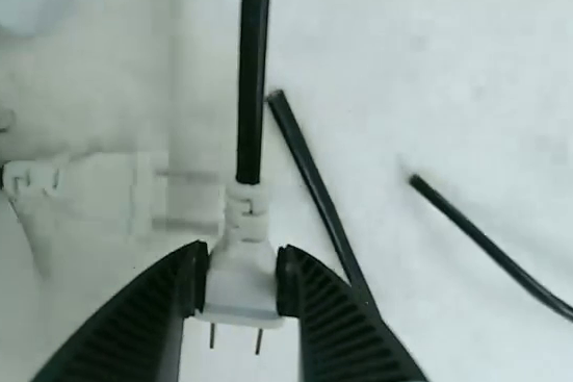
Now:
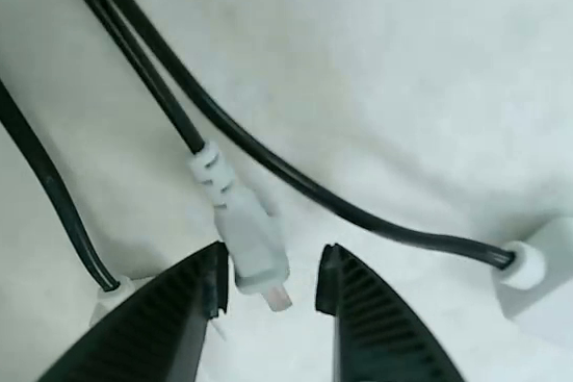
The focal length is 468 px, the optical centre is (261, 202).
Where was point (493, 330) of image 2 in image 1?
out of view
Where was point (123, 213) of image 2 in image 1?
hidden
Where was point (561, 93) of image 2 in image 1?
out of view
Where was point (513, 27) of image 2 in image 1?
out of view
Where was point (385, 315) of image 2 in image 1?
on the gripper
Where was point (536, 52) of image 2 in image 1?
out of view
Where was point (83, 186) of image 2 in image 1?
hidden
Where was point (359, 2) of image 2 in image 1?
out of view
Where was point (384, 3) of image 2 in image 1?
out of view
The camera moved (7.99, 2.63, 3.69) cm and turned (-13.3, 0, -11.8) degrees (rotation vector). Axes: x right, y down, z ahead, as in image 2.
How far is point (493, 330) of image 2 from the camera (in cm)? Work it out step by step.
Match in image 1: out of view, so can't triangulate
Depth ≈ 15.4 cm
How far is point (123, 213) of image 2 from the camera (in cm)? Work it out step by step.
Match in image 1: hidden, so can't triangulate
Depth ≈ 14.0 cm
